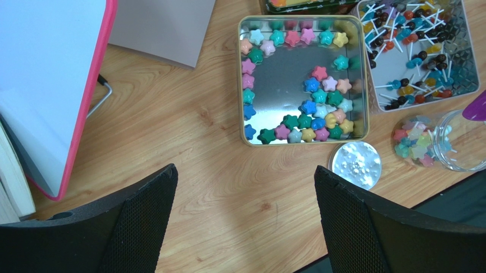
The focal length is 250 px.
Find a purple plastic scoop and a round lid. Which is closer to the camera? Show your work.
Purple plastic scoop: at (475, 111), depth ≈ 28.8 cm
Round lid: at (355, 161), depth ≈ 39.6 cm
Compare the depths: 28.8 < 39.6
Closer: purple plastic scoop
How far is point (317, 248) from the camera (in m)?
0.40
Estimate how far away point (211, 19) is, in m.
0.39
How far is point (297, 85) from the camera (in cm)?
39.6
